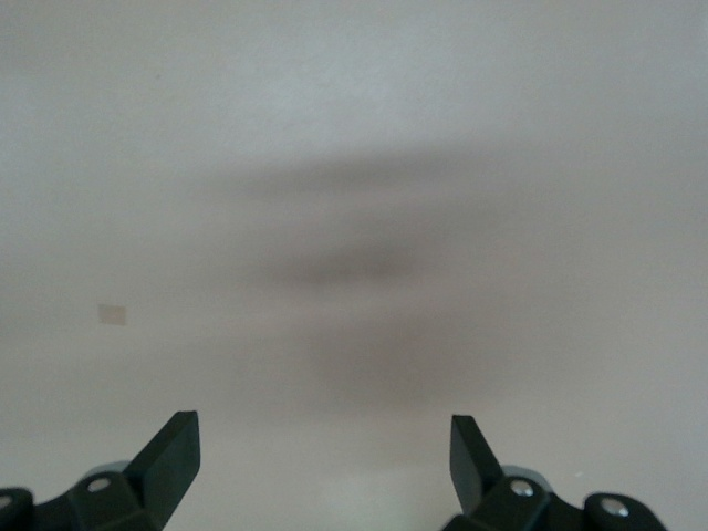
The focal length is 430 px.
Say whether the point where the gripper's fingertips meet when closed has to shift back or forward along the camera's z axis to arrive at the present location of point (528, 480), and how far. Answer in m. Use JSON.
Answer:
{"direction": "back", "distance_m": 0.059}

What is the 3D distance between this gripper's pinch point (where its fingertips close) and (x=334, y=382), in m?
0.358

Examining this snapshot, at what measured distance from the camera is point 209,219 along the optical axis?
0.446m

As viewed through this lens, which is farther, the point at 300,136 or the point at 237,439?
the point at 237,439

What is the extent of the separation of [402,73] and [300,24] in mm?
104

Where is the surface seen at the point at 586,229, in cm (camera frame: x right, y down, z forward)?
(24.9, -4.1, 46.1)

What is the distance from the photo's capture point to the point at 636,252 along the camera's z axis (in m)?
0.471

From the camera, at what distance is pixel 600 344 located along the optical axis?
506 millimetres

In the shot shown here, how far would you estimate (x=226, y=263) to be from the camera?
1.518 feet

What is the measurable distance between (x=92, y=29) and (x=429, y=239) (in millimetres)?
378

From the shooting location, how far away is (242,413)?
0.524 m

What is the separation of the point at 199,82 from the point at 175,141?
6.1cm

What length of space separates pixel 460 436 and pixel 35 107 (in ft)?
1.588

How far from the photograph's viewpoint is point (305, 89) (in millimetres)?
408

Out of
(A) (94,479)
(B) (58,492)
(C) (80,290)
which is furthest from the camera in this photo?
(B) (58,492)

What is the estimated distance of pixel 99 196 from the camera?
43.6 centimetres

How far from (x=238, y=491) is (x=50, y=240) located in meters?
0.384

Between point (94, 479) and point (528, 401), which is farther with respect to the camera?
point (528, 401)

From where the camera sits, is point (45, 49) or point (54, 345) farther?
point (54, 345)

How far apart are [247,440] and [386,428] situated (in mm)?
176

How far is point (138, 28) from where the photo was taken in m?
0.388

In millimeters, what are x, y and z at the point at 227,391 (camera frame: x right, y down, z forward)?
(-156, 149, 513)

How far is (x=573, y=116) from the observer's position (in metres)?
0.423

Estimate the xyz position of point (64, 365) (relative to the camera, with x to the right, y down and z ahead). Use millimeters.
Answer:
(-342, 115, 497)

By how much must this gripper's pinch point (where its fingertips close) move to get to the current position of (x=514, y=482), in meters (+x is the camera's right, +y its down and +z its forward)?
(0.050, -0.007, -0.059)

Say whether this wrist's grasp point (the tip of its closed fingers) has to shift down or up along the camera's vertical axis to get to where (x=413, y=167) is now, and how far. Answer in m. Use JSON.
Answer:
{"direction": "up", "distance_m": 0.161}

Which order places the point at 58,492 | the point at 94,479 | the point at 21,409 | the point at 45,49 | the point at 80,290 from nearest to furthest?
the point at 94,479
the point at 45,49
the point at 80,290
the point at 21,409
the point at 58,492
